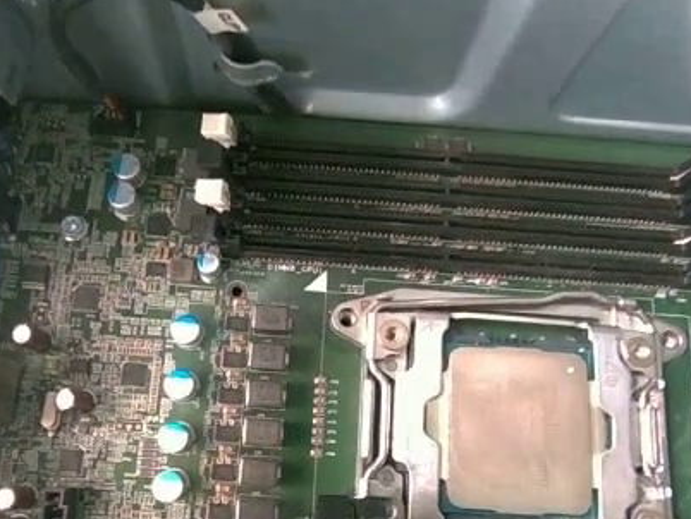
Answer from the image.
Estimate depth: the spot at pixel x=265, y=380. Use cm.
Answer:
18.4 cm
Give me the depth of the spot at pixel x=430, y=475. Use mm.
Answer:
179 mm
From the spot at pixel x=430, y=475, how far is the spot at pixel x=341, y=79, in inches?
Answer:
4.5 in
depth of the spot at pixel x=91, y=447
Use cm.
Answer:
18.1 cm
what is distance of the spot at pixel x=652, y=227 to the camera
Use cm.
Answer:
20.8 cm
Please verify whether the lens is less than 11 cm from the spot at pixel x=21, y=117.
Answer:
no
